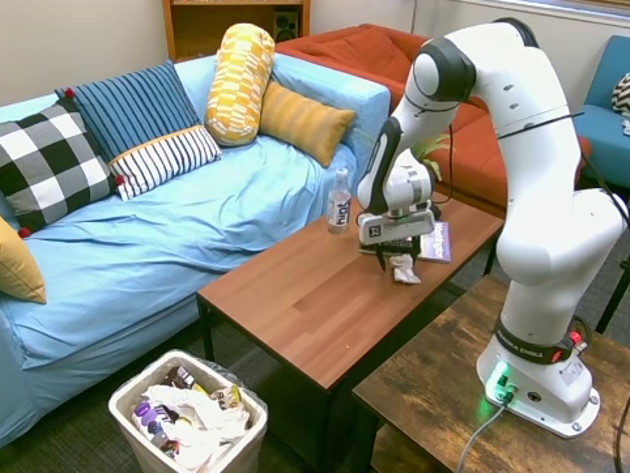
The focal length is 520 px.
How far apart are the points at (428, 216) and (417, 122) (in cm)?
37.9
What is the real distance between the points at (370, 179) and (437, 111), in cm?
22.5
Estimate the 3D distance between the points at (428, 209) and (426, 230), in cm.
6.3
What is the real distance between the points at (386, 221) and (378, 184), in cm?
21.9
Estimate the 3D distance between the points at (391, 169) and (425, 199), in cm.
15.3
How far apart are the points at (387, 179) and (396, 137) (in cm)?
10.7
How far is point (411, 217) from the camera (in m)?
1.34
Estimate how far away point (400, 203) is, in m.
1.18
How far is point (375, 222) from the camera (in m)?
1.33
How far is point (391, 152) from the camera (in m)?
1.07
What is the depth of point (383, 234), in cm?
134.8
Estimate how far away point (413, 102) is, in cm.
101.0
